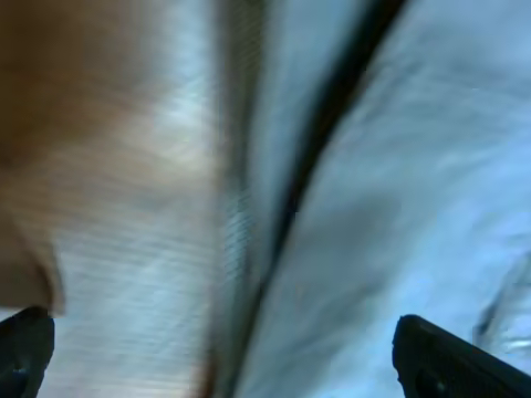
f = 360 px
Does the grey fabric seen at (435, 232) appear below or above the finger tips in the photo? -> above
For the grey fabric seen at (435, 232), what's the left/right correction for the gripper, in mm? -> right 78
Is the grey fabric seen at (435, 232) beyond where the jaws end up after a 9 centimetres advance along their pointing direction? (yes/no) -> no
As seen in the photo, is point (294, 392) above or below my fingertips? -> below
